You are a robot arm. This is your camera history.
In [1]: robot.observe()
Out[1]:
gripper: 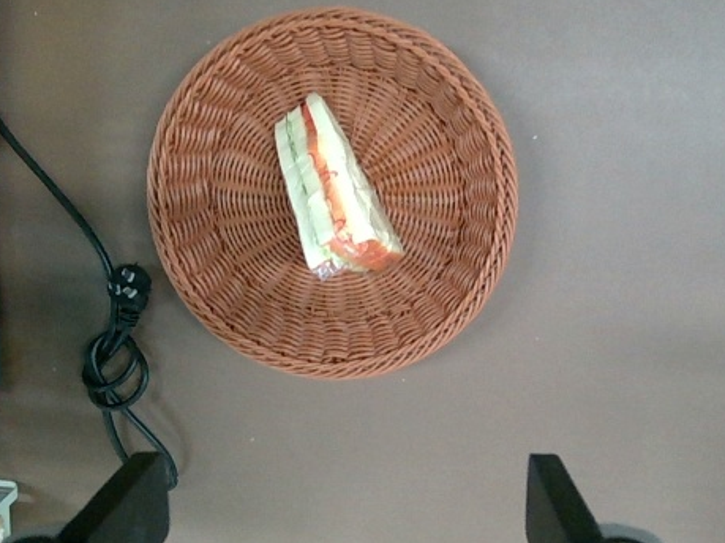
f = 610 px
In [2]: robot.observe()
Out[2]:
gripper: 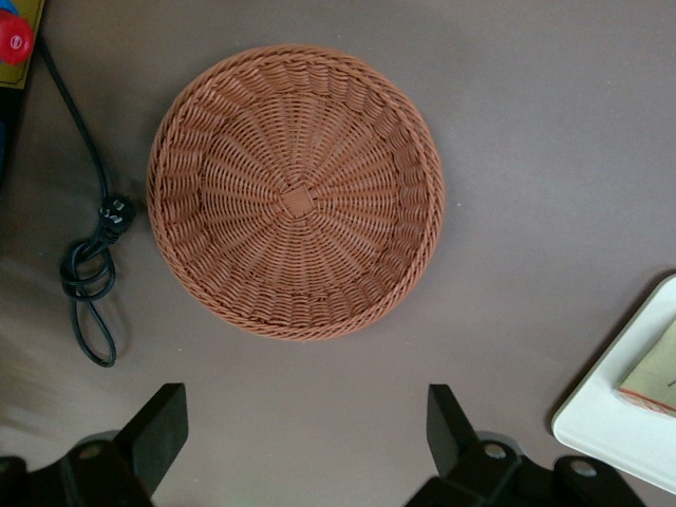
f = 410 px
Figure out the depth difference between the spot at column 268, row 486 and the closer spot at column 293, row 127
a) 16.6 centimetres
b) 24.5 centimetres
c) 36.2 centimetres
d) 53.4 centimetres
a

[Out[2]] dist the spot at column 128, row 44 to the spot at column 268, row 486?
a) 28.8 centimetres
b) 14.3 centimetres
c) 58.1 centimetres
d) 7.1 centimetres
c

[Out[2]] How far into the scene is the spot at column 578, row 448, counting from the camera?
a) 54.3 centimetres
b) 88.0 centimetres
a

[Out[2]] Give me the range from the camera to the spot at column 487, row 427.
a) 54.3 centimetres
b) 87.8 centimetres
a

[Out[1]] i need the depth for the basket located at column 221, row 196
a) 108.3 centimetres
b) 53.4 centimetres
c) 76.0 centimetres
b

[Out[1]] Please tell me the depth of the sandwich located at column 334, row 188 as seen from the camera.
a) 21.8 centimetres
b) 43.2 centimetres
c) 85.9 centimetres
b

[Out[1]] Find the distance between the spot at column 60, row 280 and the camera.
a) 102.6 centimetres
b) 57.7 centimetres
b

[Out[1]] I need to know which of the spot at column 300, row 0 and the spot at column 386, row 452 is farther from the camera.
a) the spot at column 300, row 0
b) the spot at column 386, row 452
b

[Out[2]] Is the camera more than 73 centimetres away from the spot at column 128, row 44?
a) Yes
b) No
b

